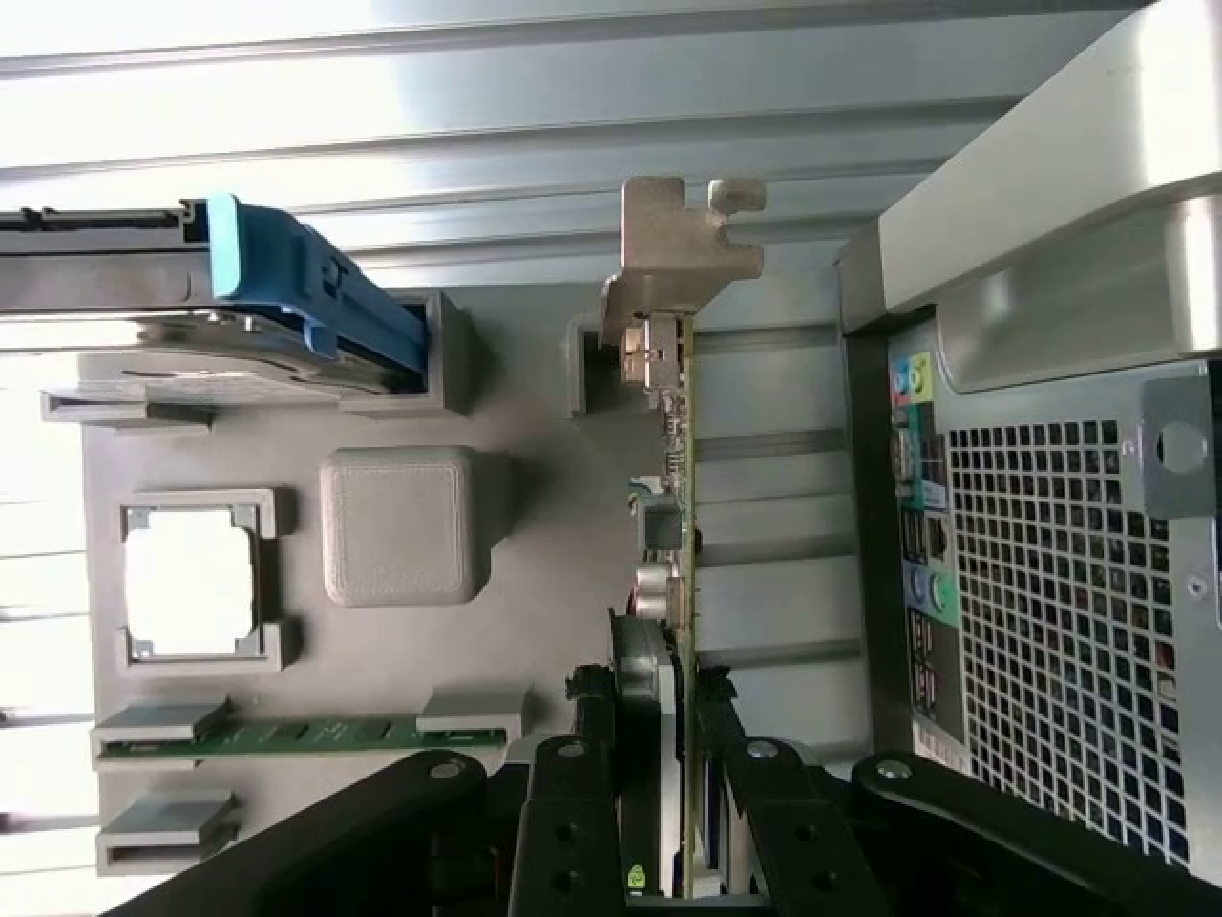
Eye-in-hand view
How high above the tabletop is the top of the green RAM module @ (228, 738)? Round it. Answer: 3 centimetres
